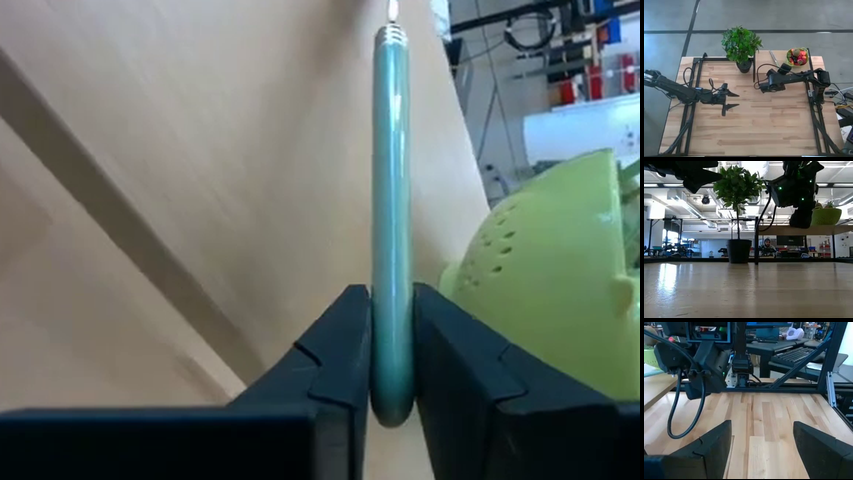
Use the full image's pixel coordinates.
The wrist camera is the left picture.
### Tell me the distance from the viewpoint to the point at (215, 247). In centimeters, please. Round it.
10

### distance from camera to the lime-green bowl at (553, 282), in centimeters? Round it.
12

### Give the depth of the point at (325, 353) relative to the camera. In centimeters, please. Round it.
7

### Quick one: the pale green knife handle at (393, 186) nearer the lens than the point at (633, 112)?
yep

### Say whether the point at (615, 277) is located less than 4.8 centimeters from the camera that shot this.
nope

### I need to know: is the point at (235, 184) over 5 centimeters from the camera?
yep

